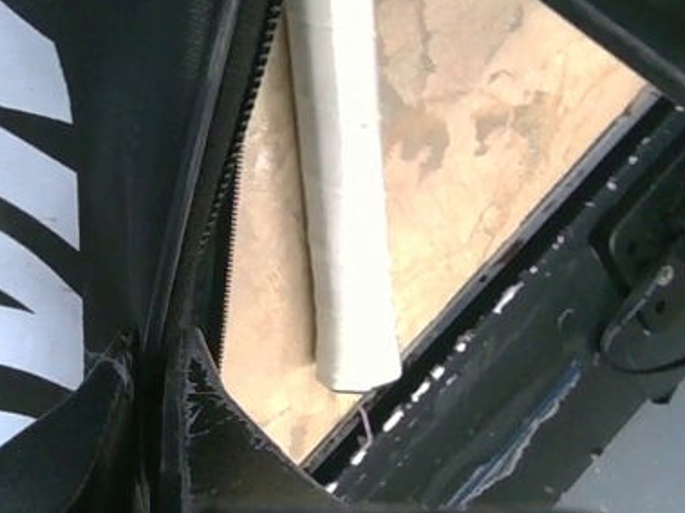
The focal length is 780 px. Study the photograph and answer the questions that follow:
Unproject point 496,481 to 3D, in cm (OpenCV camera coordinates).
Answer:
(6.5, 9.8, 36.1)

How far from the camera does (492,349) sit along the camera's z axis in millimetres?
341

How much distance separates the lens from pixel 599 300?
14.48 inches

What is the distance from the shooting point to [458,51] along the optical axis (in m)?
0.29

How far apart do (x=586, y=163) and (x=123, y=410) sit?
0.931 ft

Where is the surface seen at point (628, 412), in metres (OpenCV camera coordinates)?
(0.132, 0.073, 0.400)

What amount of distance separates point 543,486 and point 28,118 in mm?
297

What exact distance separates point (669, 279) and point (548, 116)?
106mm

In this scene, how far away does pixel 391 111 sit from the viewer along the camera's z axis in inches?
11.00

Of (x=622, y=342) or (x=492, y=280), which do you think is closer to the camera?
(x=492, y=280)

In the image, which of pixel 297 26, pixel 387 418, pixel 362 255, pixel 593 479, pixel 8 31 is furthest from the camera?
pixel 593 479

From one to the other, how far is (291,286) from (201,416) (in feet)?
0.59

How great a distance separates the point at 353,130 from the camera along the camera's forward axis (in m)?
0.24

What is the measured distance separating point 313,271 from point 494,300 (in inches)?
3.59

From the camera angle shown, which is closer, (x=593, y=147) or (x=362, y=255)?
(x=362, y=255)

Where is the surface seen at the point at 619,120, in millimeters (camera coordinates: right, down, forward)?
(114, -58, 347)

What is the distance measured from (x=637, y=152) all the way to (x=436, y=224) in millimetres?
106

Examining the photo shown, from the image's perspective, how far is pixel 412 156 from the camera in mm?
291

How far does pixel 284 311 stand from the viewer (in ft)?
0.92

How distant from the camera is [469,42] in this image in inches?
11.41

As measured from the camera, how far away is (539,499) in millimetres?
381

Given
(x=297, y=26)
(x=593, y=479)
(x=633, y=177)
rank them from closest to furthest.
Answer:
(x=297, y=26) → (x=633, y=177) → (x=593, y=479)
